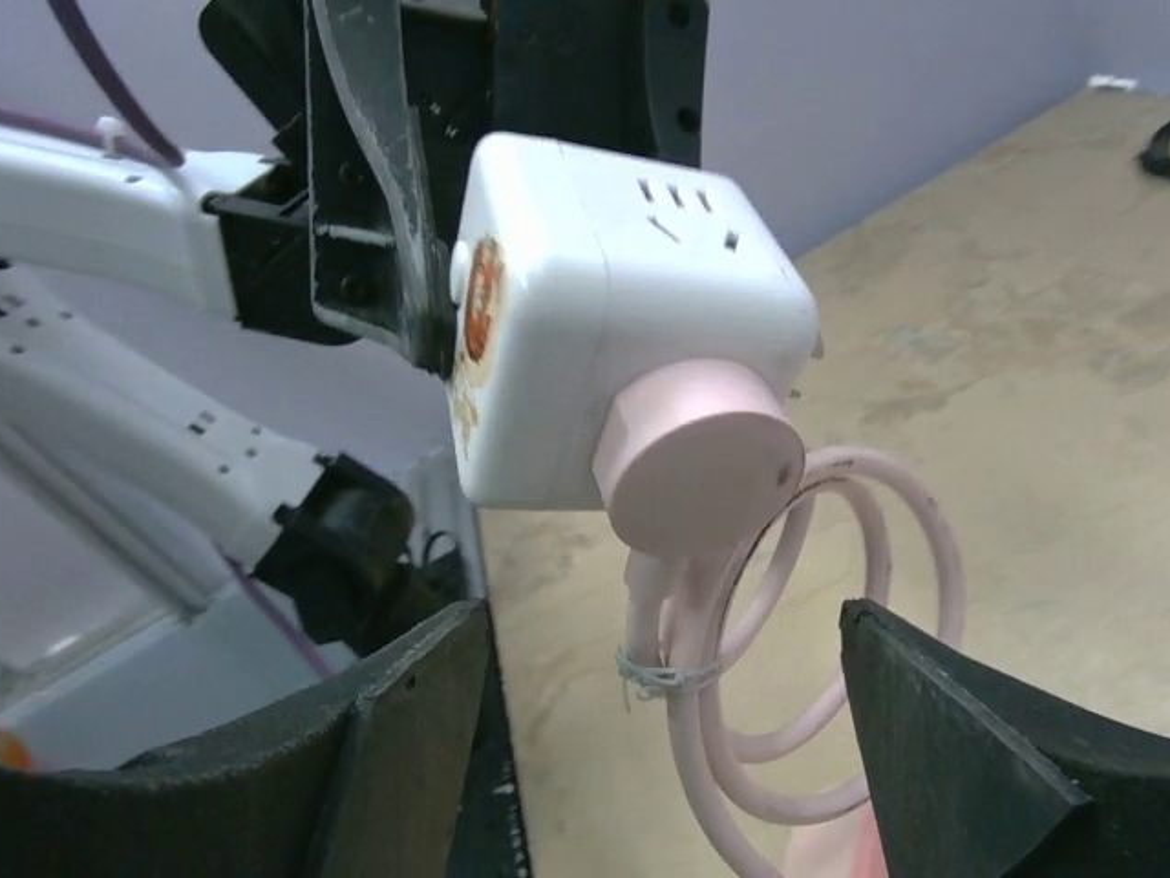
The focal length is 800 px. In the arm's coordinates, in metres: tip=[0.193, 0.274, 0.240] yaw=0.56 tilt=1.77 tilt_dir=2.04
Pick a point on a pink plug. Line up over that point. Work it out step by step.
Pink plug: pixel (701, 452)
Where the gripper would land: (664, 590)
Offset right in the picture ≈ 0.019 m
Offset up in the picture ≈ 0.001 m
Picture right, in the arm's axes = (cos(yaw), sin(yaw)) = (cos(0.56), sin(0.56)) = (0.847, 0.531)
Picture up, in the arm's axes = (-sin(yaw), cos(yaw)) = (-0.531, 0.847)
Move = offset right × picture right + offset up × picture up = 0.019 × (0.847, 0.531) + 0.001 × (-0.531, 0.847) = (0.016, 0.011) m
Target = tip + move = (0.193, 0.274) + (0.016, 0.011) = (0.209, 0.285) m
Length of the move = √(0.016² + 0.011²) = 0.019 m
Lined up before moving (within 0.02 m)? 0.019 < 0.02, so yes
